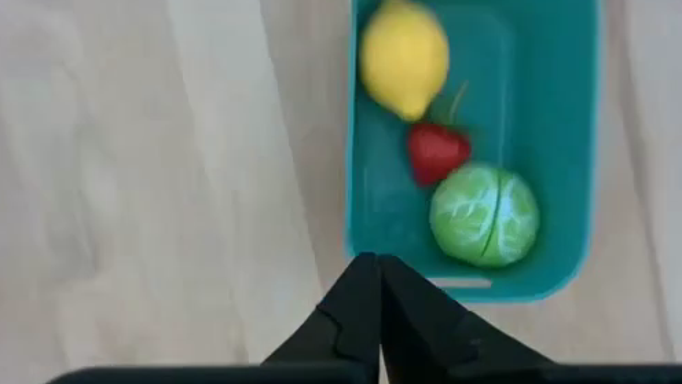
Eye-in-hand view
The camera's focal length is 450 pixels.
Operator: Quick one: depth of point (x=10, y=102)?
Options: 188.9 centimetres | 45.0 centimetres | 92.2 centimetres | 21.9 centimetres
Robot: 21.9 centimetres
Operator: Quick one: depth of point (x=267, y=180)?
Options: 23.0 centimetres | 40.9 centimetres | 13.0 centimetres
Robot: 23.0 centimetres
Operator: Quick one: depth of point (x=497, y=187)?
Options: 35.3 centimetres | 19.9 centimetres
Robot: 19.9 centimetres
